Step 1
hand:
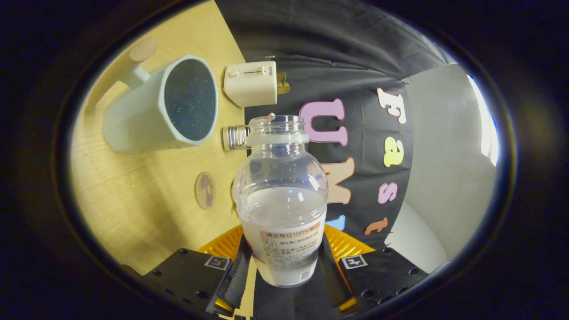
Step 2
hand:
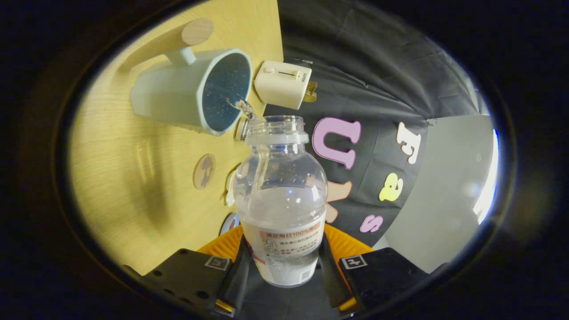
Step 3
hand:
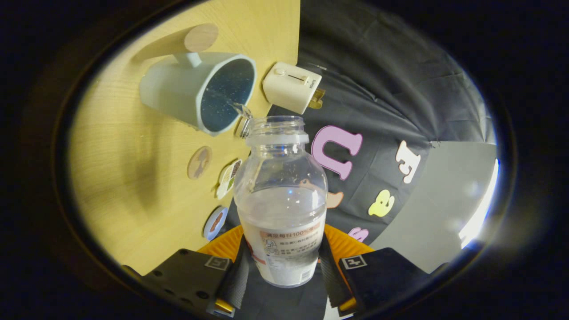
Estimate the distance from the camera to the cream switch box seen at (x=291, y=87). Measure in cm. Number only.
36.5
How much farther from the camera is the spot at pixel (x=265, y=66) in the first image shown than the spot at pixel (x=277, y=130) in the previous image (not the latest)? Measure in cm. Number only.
23.4
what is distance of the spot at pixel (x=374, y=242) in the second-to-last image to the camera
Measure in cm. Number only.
105.1
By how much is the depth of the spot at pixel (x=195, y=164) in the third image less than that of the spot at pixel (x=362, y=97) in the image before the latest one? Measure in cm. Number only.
52.1
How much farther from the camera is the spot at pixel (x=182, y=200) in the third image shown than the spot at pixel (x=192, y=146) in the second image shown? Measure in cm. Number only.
5.1
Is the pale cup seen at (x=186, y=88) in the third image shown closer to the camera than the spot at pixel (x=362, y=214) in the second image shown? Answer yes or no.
yes
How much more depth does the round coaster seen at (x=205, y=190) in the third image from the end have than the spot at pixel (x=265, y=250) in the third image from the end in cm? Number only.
16.2
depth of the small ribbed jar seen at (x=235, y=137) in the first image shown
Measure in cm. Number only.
37.5
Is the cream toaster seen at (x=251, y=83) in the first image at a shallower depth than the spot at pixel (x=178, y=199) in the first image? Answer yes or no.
no
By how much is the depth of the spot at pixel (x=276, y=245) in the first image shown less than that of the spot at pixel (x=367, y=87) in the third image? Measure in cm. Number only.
61.8
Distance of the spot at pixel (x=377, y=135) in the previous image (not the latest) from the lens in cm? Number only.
84.3
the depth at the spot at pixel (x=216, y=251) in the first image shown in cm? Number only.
7.9
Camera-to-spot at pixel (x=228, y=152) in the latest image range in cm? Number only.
43.4
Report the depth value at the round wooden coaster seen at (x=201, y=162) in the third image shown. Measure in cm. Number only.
28.9
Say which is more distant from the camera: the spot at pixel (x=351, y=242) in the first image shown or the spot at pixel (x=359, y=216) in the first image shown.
spot at pixel (x=359, y=216) in the first image shown
